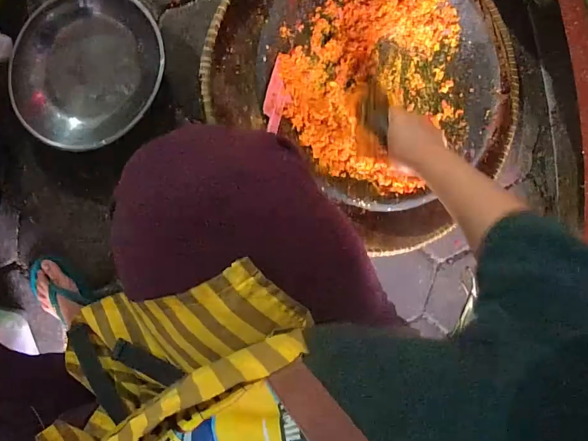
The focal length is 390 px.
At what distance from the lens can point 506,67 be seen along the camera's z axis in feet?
2.106

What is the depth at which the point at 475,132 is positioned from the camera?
0.593 m

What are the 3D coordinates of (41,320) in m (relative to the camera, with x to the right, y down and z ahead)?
(-0.466, 0.194, 0.596)

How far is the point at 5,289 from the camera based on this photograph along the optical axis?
0.579 m

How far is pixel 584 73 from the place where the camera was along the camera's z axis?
15.89 inches

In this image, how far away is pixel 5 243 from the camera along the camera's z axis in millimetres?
557

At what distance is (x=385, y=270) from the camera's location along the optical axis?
71.5 cm

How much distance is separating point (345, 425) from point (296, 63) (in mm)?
474

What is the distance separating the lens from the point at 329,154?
1.800ft

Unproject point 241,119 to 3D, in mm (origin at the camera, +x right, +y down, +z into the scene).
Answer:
(-78, -151, 565)

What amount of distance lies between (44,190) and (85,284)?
0.171 metres

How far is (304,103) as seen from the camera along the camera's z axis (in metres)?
0.534

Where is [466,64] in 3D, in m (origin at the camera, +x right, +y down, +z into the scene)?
(0.292, -0.258, 0.570)

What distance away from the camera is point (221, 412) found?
207mm
